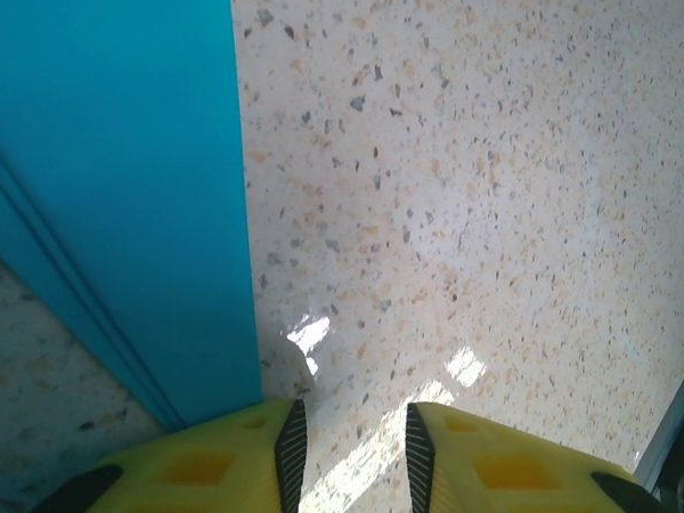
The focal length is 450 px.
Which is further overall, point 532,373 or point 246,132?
point 532,373

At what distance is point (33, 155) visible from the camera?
0.064 metres

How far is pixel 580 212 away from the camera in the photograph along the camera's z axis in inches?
6.86

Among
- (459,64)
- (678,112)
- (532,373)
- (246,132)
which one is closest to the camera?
(246,132)

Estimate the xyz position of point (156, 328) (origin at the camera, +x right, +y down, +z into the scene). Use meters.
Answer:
(-0.032, 0.013, 0.077)

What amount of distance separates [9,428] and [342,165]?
0.075 metres

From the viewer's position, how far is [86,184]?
69 millimetres

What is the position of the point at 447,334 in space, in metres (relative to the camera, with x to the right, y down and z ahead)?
(0.031, 0.023, 0.128)

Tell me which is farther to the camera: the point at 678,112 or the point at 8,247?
the point at 678,112

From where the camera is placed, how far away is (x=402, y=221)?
0.113 meters

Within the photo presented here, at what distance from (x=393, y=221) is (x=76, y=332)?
0.071m

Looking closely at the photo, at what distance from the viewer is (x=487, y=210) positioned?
0.443 ft

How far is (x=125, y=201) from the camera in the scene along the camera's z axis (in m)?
0.072

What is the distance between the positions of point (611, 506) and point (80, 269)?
0.264ft

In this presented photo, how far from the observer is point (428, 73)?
0.114 metres

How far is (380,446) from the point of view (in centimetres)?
11.4

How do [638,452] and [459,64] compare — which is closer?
[459,64]

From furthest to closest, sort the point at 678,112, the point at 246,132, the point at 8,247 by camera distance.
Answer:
the point at 678,112 → the point at 246,132 → the point at 8,247

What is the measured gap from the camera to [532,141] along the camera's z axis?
0.148m

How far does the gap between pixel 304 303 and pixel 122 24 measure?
0.197 ft

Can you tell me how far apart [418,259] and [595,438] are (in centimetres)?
15.4

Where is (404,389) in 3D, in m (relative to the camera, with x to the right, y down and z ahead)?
(0.017, 0.036, 0.118)
